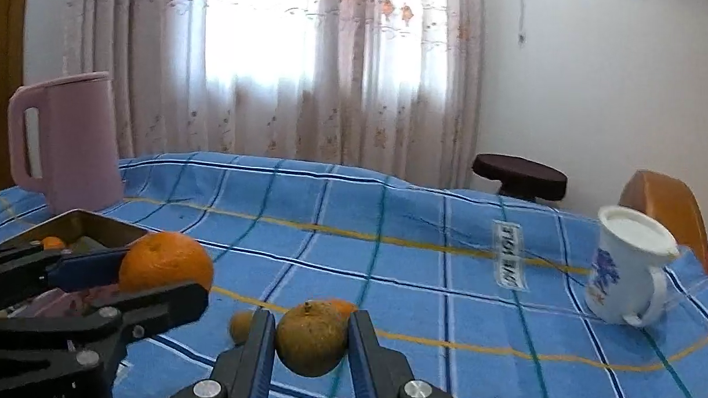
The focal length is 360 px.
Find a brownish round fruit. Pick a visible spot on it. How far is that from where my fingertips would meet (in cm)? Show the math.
Where the fingertips would meet: at (310, 326), depth ~ 12.9 cm
Brownish round fruit: at (311, 339), depth ~ 11.0 cm
Ahead = object depth - fingertip depth = 11.0 - 12.9 = -1.9 cm
Right of the fingertips ~ 0.0 cm
Down from the fingertips ~ -0.1 cm
Distance = sqrt(ahead**2 + right**2 + down**2) = sqrt((-1.9)**2 + 0.0**2 + (-0.1)**2) = 1.9 cm
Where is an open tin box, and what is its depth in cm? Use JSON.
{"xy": [90, 224], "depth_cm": 36.4}
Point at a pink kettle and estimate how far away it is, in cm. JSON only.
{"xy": [66, 143], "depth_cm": 43.2}
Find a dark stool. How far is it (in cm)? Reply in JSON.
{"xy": [518, 174], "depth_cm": 170.2}
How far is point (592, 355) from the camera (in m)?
0.217
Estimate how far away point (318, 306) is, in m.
0.120
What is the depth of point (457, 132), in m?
2.181
